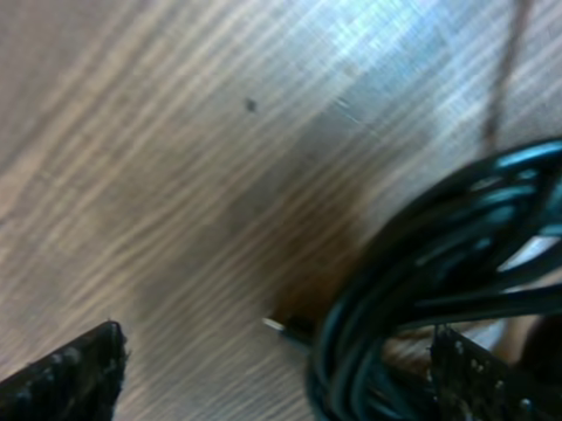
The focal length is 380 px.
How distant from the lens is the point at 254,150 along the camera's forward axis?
0.13m

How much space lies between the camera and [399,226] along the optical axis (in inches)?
4.46

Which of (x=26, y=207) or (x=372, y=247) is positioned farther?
(x=26, y=207)

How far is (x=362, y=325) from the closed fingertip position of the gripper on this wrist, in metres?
0.03

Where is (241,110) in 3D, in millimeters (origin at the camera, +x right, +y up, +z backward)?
(-13, 33, -124)

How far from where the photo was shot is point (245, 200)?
0.13 meters

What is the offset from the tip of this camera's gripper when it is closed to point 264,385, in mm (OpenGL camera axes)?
(-6, -33, -50)

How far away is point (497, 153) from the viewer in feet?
0.36

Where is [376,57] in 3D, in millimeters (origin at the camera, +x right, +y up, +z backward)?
(29, 46, -113)

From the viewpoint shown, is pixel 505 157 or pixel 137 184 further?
pixel 137 184

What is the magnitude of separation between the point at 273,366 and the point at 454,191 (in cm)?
9.0

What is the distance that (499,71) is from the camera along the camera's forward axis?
4.26 inches

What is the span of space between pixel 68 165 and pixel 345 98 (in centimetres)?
10.3

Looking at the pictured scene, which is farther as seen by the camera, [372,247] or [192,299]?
[192,299]

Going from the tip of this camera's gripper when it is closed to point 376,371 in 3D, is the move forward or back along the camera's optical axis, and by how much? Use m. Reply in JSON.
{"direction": "forward", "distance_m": 0.022}

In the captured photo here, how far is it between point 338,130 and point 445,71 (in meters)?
0.04

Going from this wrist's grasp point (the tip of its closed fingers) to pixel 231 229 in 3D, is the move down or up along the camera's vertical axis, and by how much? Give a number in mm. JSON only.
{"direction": "up", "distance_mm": 27}

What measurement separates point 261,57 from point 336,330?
8.7 centimetres

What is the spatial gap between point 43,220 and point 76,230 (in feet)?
0.05

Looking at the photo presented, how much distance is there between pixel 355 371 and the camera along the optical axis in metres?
0.11

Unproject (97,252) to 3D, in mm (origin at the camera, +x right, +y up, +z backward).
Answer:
(-70, -16, -146)

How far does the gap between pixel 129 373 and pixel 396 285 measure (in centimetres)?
11.6

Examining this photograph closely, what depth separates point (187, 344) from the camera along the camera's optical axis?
0.15 m

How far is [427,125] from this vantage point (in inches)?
4.52

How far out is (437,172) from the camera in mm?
117
